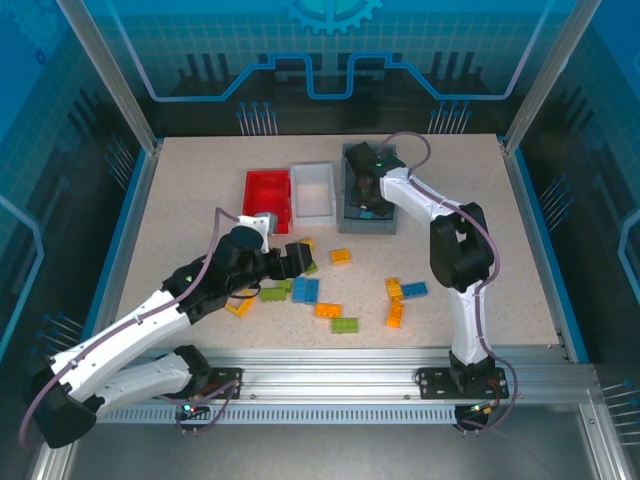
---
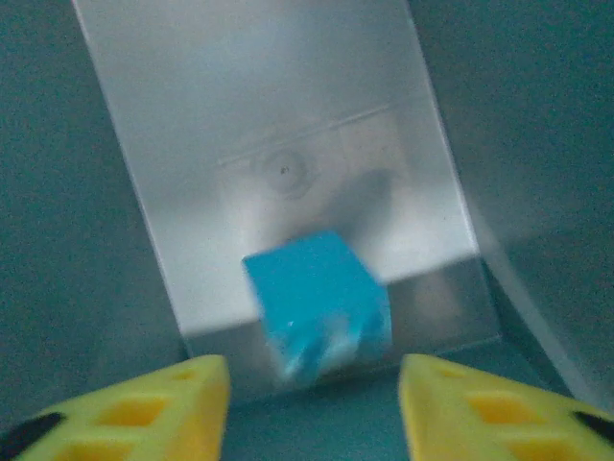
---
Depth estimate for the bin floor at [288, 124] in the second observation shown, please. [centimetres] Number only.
15.3
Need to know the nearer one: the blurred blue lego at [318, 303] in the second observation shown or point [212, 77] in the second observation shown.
blurred blue lego at [318, 303] in the second observation shown
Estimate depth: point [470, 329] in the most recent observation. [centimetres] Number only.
15.1
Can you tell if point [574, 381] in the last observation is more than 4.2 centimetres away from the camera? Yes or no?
Yes
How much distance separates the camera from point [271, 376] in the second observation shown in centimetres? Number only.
16.2
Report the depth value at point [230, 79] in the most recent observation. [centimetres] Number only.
15.4
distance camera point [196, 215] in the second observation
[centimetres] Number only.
16.1
